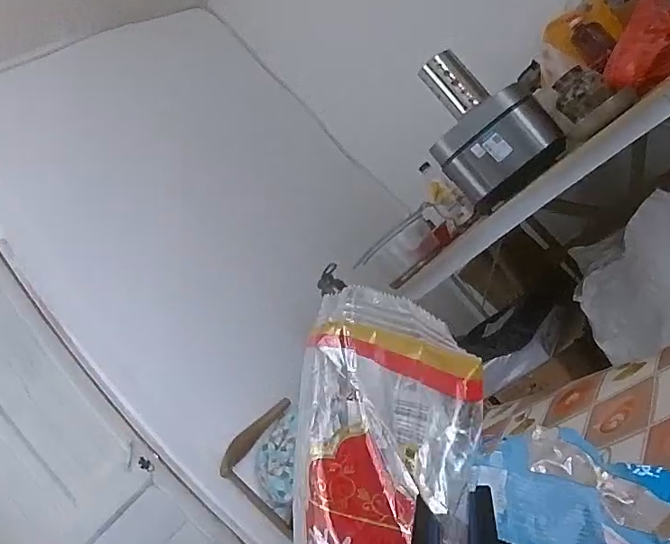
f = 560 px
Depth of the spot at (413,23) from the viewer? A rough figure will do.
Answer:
about 2.4 m
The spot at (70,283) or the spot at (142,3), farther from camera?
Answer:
the spot at (142,3)
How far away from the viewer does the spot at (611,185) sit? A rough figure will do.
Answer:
about 1.9 m
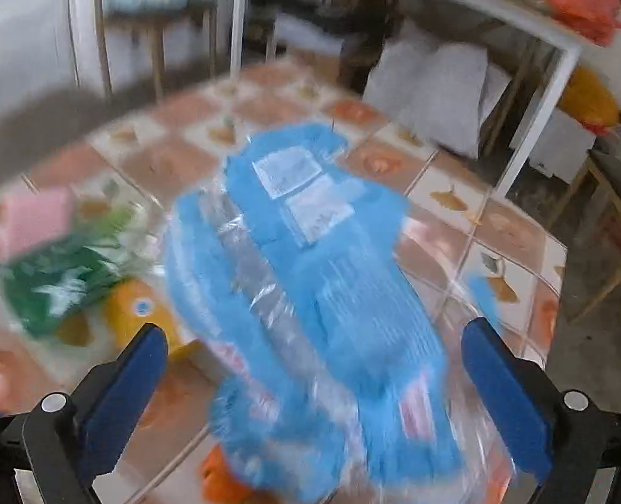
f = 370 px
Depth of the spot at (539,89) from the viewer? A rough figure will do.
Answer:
about 1.4 m
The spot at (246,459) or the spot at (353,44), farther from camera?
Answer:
the spot at (353,44)
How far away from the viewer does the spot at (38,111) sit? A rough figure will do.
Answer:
about 1.2 m
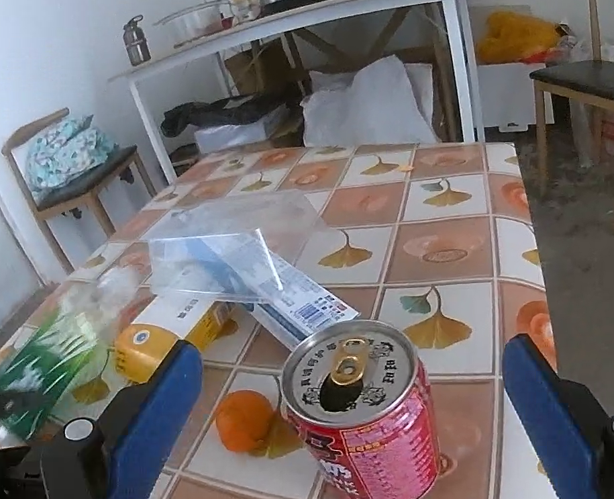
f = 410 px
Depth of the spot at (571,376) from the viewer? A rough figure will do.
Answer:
about 0.7 m
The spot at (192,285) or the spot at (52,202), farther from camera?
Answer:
the spot at (52,202)
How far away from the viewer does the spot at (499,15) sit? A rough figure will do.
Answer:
about 1.7 m
